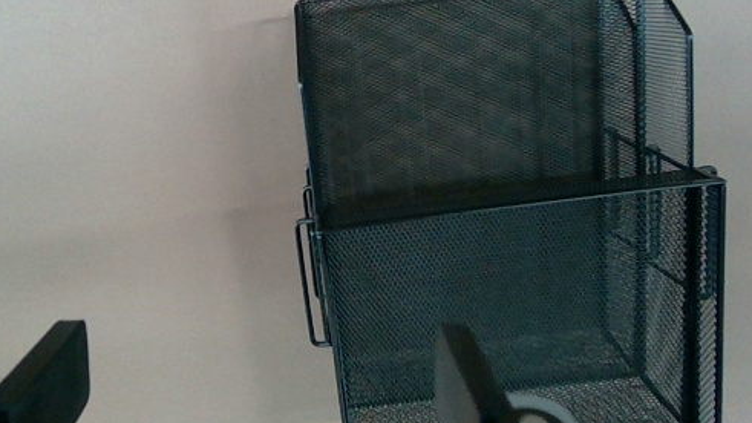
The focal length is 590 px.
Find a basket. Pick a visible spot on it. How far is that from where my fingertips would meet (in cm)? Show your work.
Where the fingertips would meet: at (267, 339), depth ≈ 16.4 cm
Basket: at (475, 166), depth ≈ 49.8 cm
Forward = object depth - fingertip depth = 49.8 - 16.4 = 33.4 cm
Right of the fingertips ≈ 15.3 cm
Down from the fingertips ≈ -2.4 cm
Total distance = sqrt(forward^2 + right^2 + down^2) = sqrt(33.4^2 + 15.3^2 + (-2.4)^2) = 36.8 cm
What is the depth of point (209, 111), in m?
0.49
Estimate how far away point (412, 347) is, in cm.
51.9
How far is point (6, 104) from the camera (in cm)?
49.3
